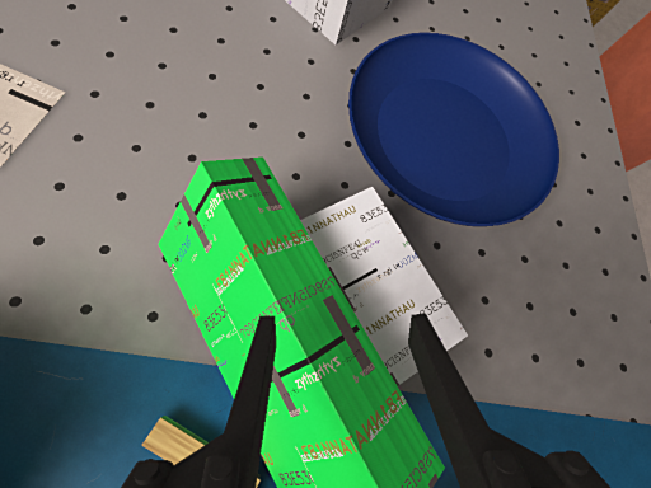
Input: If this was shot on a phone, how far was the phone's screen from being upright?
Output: 68 deg
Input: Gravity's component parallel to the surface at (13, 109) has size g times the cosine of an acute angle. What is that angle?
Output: 90 deg
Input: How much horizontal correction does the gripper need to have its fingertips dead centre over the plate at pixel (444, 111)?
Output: 22 centimetres
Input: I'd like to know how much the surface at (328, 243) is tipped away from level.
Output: 0 deg
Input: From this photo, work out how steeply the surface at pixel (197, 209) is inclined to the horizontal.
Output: 63 deg
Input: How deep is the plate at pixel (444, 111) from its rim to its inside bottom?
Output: 2 centimetres
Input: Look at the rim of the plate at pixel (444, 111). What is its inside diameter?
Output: 18 centimetres
